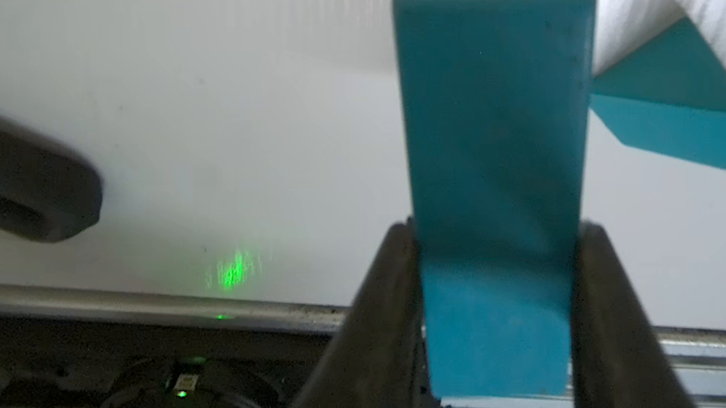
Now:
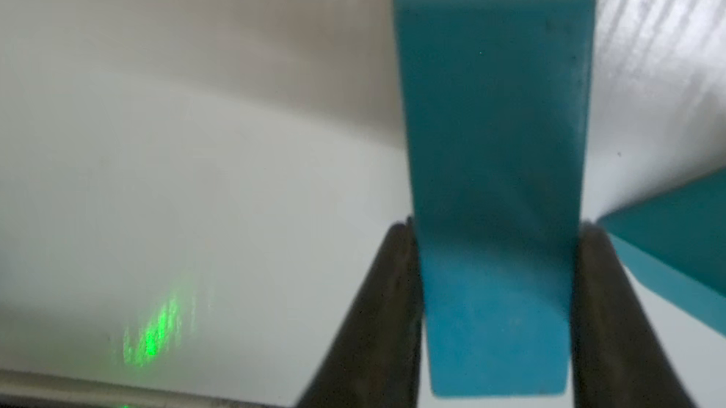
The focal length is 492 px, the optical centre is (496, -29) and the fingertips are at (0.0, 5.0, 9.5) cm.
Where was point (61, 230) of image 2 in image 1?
[170, 150]
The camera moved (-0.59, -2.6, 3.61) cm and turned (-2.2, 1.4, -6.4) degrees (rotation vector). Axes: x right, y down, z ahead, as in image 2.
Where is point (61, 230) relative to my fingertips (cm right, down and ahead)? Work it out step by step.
Same point in image 1: (170, 150)
Lens distortion: small
With the camera's turn undone = (170, 150) rotated by (2.2, -1.4, 6.4) degrees = (139, 94)
Parallax in y = 94 - 230 = -136 px
Pixels from centre = 94 - (-29) = 123 px
Depth = (focal length * move down - pixels from centre * move ahead) / parallax = (492 * (-2.6) - 123 * 3.61) / (-136) = (-1279.2 - 444.03) / (-136) = -1723.23 / (-136) = 12.7 cm
Right of the camera ~ -11.3 cm
Down from the camera ~ 6.2 cm
From the fingertips = (right, down, depth) - fingertips = (-11.3, 6.2, 12.7) - (0.0, 5.0, 9.5) = (-11.3, 1.2, 3.2) cm
Is that point where the fingertips would close? no
